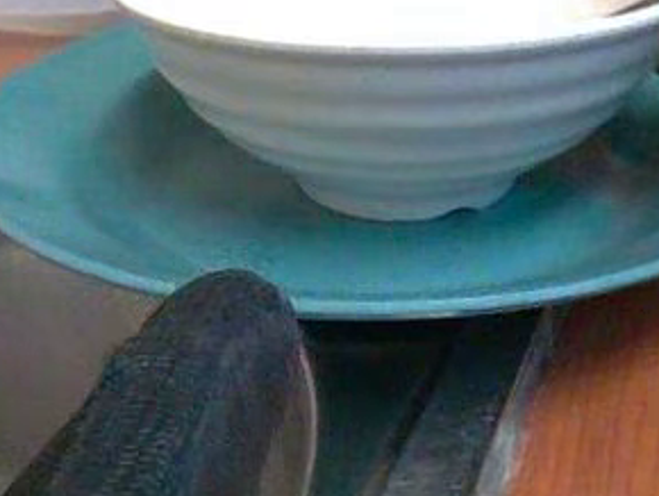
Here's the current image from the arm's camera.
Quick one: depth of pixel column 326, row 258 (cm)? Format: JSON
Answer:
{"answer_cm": 23.4}
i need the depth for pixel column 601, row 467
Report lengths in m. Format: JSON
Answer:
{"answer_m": 0.188}
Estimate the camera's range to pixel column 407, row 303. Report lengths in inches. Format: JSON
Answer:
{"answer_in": 6.7}
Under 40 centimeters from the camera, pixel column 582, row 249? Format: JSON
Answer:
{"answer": true}
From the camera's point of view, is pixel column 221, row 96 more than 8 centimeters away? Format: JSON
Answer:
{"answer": true}
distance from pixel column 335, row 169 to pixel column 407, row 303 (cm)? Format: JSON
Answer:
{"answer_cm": 5.8}
